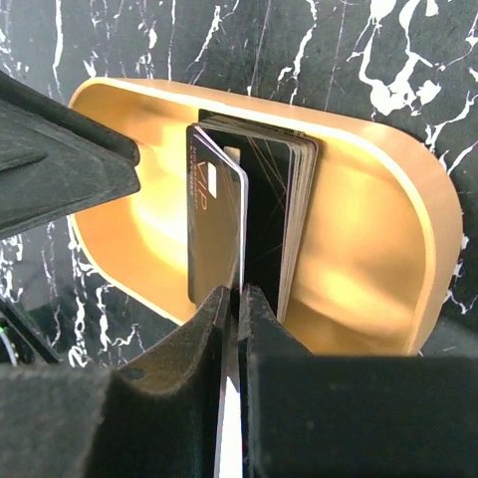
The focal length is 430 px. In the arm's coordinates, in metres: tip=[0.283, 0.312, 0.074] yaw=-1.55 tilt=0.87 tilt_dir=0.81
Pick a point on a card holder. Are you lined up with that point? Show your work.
Card holder: pixel (381, 243)
Spot straight below the gripper: (280, 273)
Gap right in the image ≈ 0.029 m
Gap up in the image ≈ 0.011 m
Image right, in the arm's axes = (cos(yaw), sin(yaw)) = (cos(-1.55), sin(-1.55)) = (0.021, -1.000)
Image up, in the arm's axes = (-sin(yaw), cos(yaw)) = (1.000, 0.021)
Move = gap right * image right + gap up * image up = 0.029 * (0.021, -1.000) + 0.011 * (1.000, 0.021) = (0.012, -0.029) m
New position = tip + move = (0.283, 0.312) + (0.012, -0.029) = (0.295, 0.283) m
Length of the move = sqrt(0.012^2 + (-0.029)^2) = 0.031 m
Lined up (within 0.02 m)? 0.031 >= 0.02, so no
